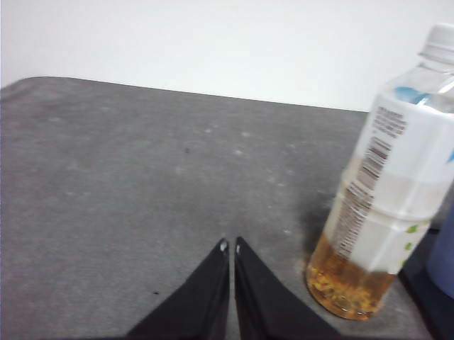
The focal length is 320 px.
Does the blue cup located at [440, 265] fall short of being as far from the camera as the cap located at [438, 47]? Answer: no
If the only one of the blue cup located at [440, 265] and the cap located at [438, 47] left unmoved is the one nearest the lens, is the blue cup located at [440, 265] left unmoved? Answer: no
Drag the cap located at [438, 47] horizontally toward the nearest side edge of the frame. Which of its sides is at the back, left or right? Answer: left
